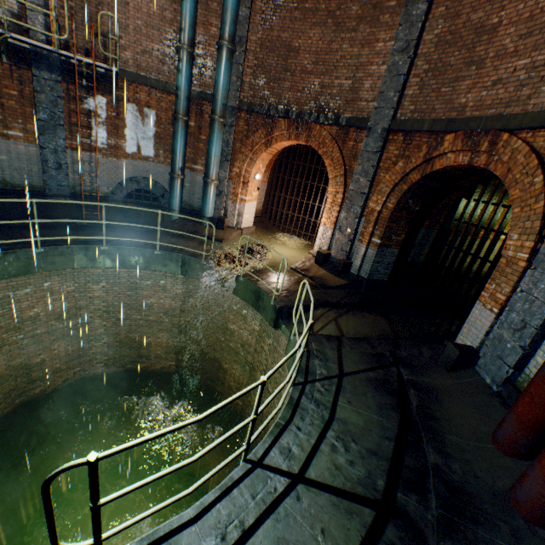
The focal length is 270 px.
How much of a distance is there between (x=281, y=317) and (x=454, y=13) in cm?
827

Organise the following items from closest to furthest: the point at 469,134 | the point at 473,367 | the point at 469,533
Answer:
1. the point at 469,533
2. the point at 473,367
3. the point at 469,134

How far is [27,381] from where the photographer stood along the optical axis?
822cm

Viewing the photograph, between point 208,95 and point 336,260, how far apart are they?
24.4 ft

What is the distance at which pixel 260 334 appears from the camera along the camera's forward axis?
815 cm

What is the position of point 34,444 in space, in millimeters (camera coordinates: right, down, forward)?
(-8004, 5799, 9164)

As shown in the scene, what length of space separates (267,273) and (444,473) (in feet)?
20.0

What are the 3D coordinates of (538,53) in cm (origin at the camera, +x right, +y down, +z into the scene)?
(486, -400, 498)

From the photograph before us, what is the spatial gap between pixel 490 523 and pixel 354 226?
281 inches

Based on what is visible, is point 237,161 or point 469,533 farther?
point 237,161

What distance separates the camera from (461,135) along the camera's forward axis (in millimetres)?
6102

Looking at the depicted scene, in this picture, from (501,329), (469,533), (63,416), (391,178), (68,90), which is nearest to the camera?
(469,533)

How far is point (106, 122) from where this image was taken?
30.9 feet

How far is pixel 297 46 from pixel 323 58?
39.4 inches

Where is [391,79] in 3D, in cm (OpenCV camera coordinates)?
(324, -526, 744)

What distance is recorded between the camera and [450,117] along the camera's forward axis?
21.2 feet

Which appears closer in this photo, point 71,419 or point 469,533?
point 469,533

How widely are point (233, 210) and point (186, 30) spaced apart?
230 inches

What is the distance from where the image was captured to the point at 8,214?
8156 millimetres

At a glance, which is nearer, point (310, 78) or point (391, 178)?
point (391, 178)

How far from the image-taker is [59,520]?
1032cm

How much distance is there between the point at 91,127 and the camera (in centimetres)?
929

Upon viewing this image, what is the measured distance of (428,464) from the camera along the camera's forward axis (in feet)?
11.7
